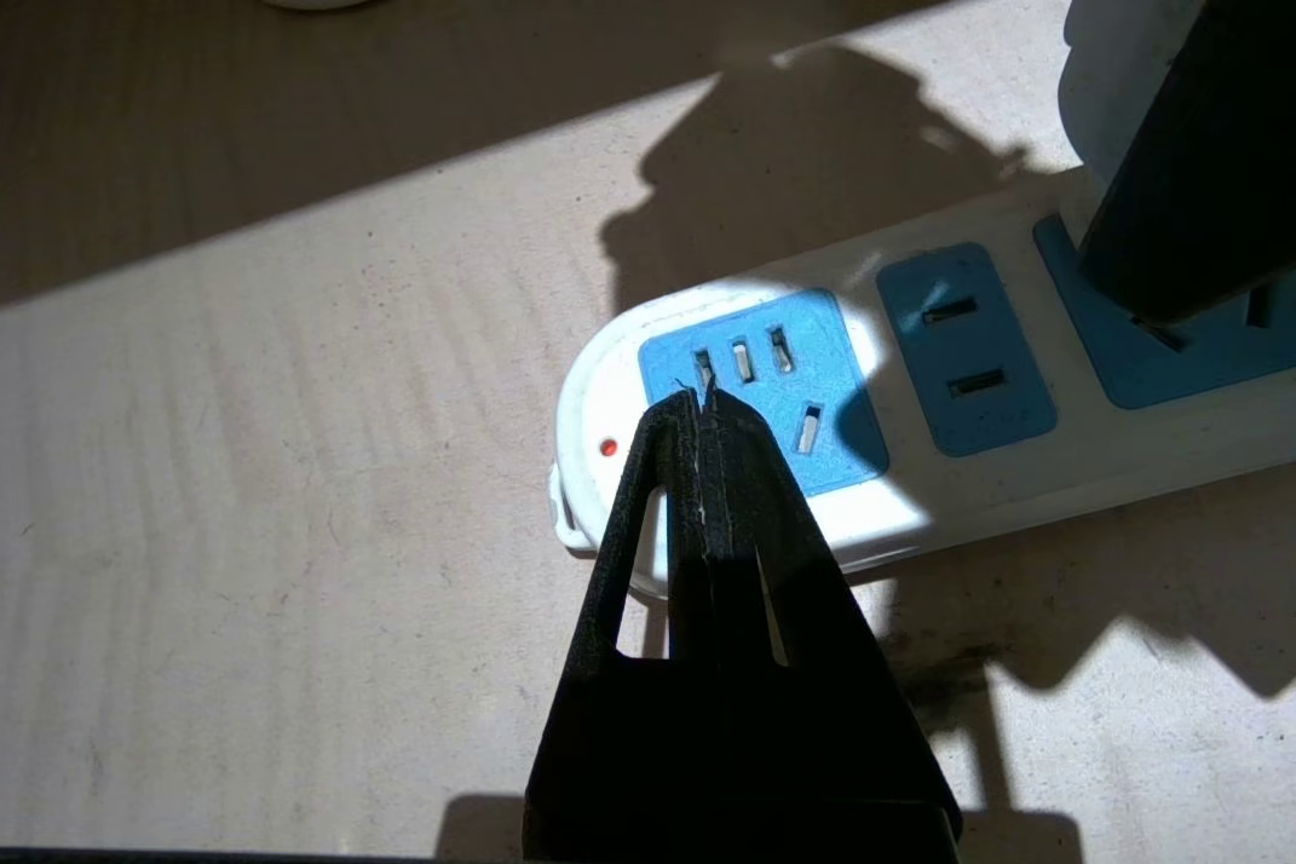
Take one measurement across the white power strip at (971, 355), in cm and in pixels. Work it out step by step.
Physical size ≈ 5.2 cm
Edges: (935, 213), (1015, 529)
Size in the image = √((1015 - 935)² + (529 - 213)²) = 326 px
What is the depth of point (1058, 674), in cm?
14.2
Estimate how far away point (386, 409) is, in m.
0.184
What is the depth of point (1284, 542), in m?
0.142
